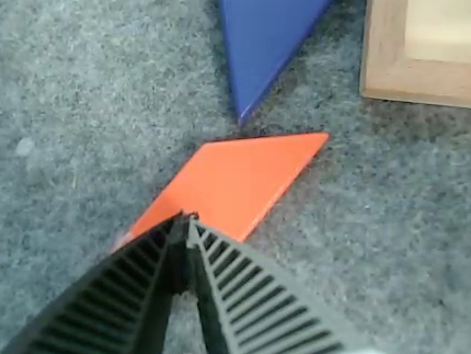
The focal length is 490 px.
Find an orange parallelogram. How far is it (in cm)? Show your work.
Location: (242, 180)
Edge pixels: (190, 159), (261, 220)
Apparent size = sqrt((261 - 190)^2 + (220 - 159)^2) = 94 px
Actual size: about 2.5 cm
Distance = focal length * actual size / apparent size = 490 * 2.5 / 94 = 13.0 cm
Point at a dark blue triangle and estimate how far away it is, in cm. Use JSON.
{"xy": [279, 0], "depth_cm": 13.9}
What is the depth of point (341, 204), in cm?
13.7
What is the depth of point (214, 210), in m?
0.13
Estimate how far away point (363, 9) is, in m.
0.14
